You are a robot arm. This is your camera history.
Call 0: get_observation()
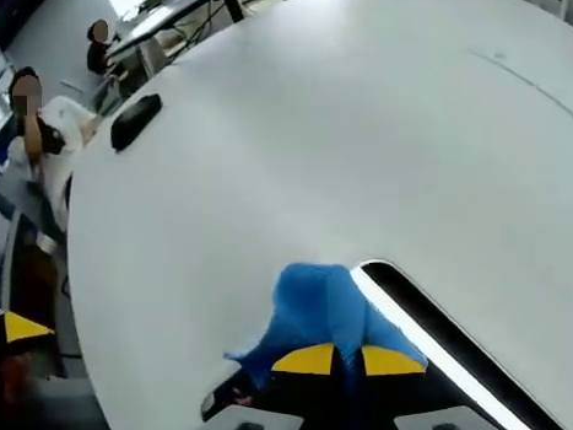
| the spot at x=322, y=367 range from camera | 3 in. |
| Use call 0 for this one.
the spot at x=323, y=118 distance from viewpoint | 8 in. |
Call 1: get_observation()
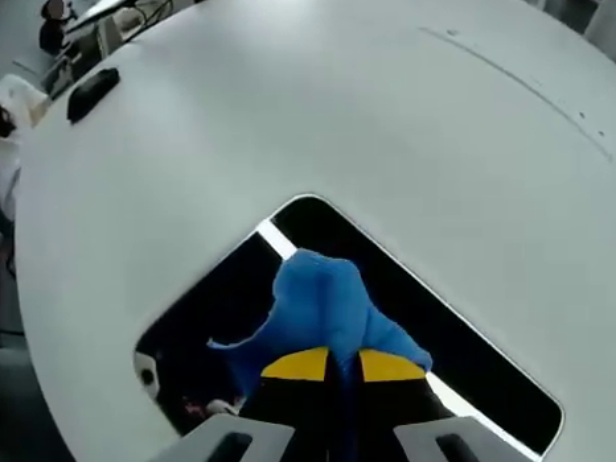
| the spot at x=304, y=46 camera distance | 10 in. |
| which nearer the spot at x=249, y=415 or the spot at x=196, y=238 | The spot at x=249, y=415. |
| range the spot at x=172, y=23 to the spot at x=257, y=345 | 22 in. |
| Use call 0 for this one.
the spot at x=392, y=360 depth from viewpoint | 3 in. |
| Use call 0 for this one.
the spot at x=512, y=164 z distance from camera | 5 in. |
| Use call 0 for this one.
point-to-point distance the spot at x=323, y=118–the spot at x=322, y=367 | 7 in. |
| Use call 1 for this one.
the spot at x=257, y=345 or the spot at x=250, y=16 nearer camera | The spot at x=257, y=345. |
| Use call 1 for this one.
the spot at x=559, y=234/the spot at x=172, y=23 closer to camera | The spot at x=559, y=234. |
